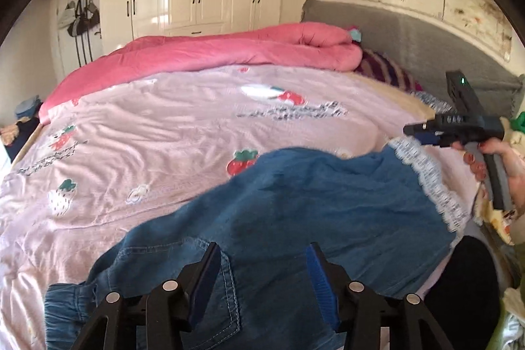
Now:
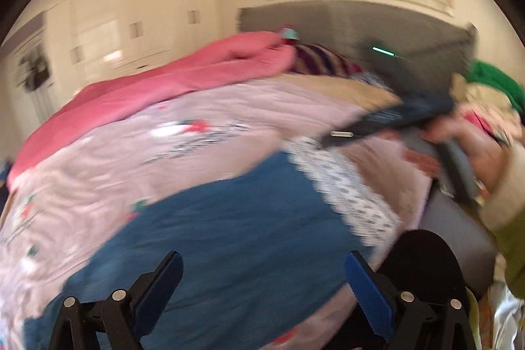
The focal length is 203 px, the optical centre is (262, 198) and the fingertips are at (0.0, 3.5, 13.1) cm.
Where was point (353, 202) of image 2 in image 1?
[440, 195]
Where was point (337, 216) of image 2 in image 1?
[431, 203]
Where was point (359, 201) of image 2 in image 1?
[443, 195]
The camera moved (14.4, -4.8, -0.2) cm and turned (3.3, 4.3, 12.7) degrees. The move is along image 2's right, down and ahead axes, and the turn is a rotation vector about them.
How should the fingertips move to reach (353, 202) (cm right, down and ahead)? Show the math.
Match in image 1: (440, 195)
Lens distortion: too large to triangulate
Depth by eye: about 24.4 cm
Right of the camera: about 11.9 cm
Down from the camera: about 0.5 cm
From the fingertips = (right, down, depth) - fingertips = (11.9, 0.5, 24.4) - (0.0, 3.5, 13.1) = (11.9, -3.0, 11.3) cm
Between the fingers? no
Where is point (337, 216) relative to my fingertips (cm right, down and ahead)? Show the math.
Match in image 1: (431, 203)
Lens distortion: too large to triangulate
Depth by eye: about 23.7 cm
Right of the camera: about 9.3 cm
Down from the camera: about 2.1 cm
From the fingertips = (right, down, depth) - fingertips = (9.3, 2.1, 23.7) - (0.0, 3.5, 13.1) = (9.3, -1.4, 10.6) cm
Between the fingers? no
